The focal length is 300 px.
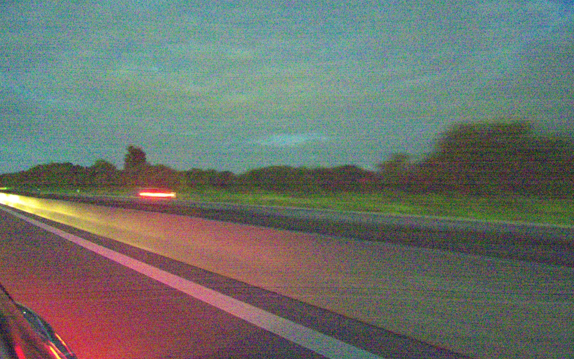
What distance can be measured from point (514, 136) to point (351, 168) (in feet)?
44.9

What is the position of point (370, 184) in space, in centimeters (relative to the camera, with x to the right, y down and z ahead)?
(802, 50, 2912)

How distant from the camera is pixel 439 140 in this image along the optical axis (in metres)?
25.6

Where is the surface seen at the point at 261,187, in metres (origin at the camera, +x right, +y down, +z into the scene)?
(-3.34, 1.05, 38.69)

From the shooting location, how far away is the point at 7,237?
857 cm

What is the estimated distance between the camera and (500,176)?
22245 millimetres

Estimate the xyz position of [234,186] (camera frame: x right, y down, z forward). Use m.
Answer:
(-7.42, 0.92, 41.99)

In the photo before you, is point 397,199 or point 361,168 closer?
point 397,199

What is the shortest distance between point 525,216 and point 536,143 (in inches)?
227

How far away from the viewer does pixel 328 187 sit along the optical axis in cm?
3161

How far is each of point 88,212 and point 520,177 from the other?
2583 cm

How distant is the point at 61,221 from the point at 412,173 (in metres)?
24.8

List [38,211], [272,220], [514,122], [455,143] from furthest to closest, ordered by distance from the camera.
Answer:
[455,143], [514,122], [38,211], [272,220]

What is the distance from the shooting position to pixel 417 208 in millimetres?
24725

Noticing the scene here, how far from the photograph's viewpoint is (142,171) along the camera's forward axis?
62.8m

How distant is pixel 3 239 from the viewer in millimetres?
8303

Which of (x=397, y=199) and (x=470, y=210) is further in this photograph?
(x=397, y=199)

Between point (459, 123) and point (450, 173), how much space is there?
162 inches

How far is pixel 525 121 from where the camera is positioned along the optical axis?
21895 mm

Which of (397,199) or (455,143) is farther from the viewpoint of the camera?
(397,199)

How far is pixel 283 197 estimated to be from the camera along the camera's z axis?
3516 centimetres

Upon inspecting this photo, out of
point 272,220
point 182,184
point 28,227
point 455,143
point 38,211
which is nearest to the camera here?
point 272,220

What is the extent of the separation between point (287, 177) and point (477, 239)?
30.7 m
